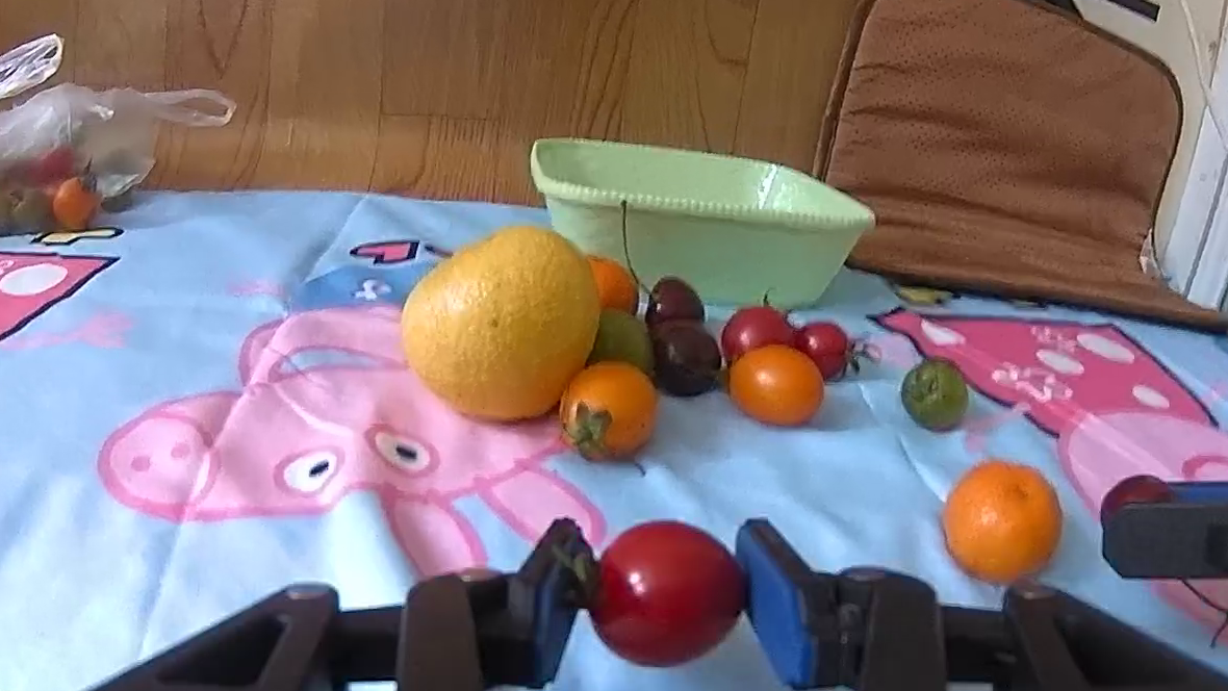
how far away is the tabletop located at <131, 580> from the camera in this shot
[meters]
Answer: 0.155 m
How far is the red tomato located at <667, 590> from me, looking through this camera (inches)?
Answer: 5.2 in
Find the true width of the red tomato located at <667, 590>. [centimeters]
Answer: 2.8 cm
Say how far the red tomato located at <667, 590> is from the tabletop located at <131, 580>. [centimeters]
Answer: 13.8 cm
